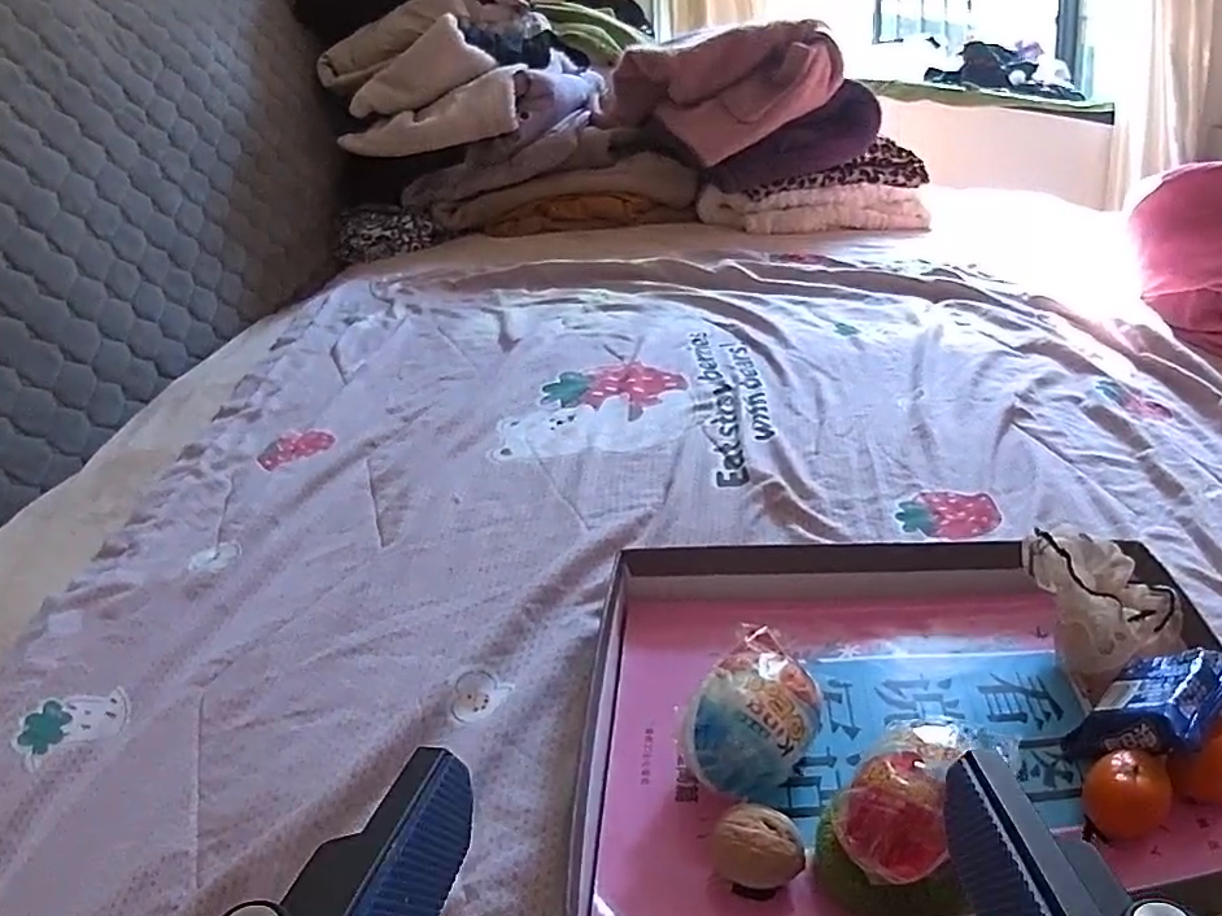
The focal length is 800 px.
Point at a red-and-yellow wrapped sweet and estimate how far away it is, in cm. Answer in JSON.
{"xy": [891, 797], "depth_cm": 24.7}
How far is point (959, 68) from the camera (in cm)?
257.6
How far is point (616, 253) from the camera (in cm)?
103.9
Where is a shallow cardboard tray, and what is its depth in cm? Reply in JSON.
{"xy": [599, 699], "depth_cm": 33.8}
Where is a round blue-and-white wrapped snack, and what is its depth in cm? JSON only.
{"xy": [749, 719], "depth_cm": 29.4}
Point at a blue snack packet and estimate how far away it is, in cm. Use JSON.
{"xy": [1164, 699], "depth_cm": 28.7}
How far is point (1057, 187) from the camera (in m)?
2.60
